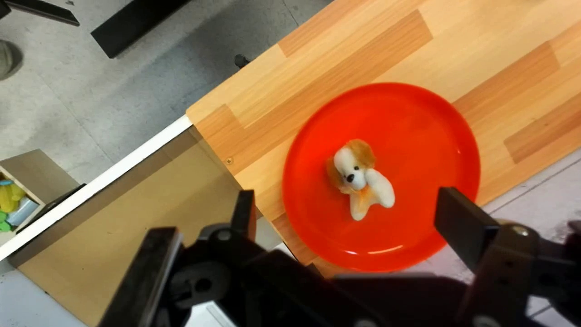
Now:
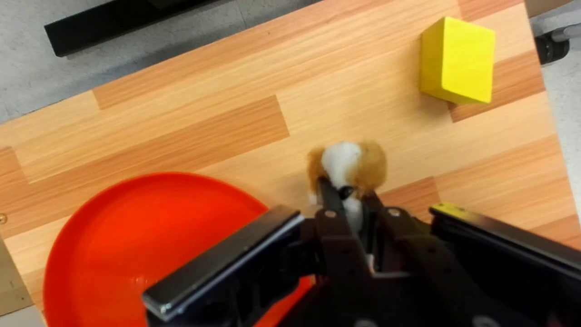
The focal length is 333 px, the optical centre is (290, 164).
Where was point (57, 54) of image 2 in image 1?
[110, 56]
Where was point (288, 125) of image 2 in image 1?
[430, 30]
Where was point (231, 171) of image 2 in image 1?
[393, 78]
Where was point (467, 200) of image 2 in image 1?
[576, 50]
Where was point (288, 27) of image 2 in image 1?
out of view
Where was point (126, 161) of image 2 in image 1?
[312, 92]
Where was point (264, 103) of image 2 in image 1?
[410, 17]
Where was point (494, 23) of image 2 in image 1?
out of view
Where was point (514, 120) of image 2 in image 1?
out of view
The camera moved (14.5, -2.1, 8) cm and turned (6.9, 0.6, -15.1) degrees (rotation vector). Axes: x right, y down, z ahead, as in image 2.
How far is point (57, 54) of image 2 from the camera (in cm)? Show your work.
Match in image 1: (110, 56)
Lens distortion: small
Corrected for the turn = (110, 56) rotated by (-6.9, -0.6, 15.1) degrees = (141, 56)
Disparity in x = 141 − 57 = 84 px
Pixels from centre = 141 − 290 = -149 px
Depth = (focal length × move right − pixels from centre × move ahead) ÷ disparity = (333 × 14.5 − (-149) × 8) ÷ 84 = (4828.5 − (-1192)) ÷ 84 = 6020.5 ÷ 84 = 71.7 cm
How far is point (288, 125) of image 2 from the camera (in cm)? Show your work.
Match in image 1: (430, 30)
Lens distortion: small
Corrected for the turn = (430, 30) rotated by (-6.9, -0.6, 15.1) degrees = (445, 113)
Disparity in x = 445 − 288 = 157 px
Pixels from centre = 445 − 290 = 155 px
Depth = (focal length × move right − pixels from centre × move ahead) ÷ disparity = (333 × 14.5 − 155 × 8) ÷ 157 = (4828.5 − 1240) ÷ 157 = 3588.5 ÷ 157 = 22.9 cm
